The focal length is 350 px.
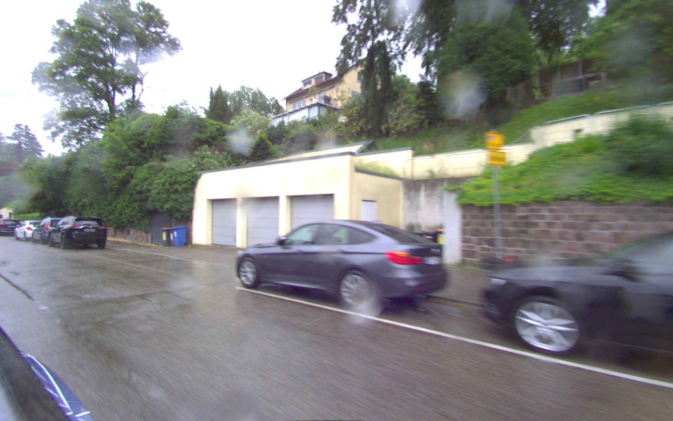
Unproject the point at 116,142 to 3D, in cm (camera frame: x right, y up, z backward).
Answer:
(-1291, 390, -2107)

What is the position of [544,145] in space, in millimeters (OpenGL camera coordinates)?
(6701, 1953, -11000)

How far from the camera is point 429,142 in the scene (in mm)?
17570

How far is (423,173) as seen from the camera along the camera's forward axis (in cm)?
1607

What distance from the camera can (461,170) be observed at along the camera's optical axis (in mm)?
14967

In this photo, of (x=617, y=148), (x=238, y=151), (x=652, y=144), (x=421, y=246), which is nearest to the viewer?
(x=421, y=246)

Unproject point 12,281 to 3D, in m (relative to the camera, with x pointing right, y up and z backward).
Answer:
(-7.27, -1.60, -7.96)

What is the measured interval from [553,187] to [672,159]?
2177 mm

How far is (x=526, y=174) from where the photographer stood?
10.3 metres

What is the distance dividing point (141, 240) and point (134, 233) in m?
1.36

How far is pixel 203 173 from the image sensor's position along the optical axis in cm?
1805

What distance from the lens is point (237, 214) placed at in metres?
16.3

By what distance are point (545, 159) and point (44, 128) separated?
3948 cm

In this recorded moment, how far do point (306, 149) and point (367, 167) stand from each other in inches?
403

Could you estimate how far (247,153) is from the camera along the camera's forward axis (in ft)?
66.7

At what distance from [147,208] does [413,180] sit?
16.5m

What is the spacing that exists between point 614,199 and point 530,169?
2963mm

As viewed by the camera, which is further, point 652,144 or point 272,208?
point 272,208

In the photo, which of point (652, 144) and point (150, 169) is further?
point (150, 169)

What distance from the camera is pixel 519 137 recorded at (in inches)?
560

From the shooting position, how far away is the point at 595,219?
25.8 ft

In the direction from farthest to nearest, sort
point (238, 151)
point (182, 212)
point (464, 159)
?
point (238, 151) → point (182, 212) → point (464, 159)

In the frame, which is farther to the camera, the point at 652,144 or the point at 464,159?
the point at 464,159
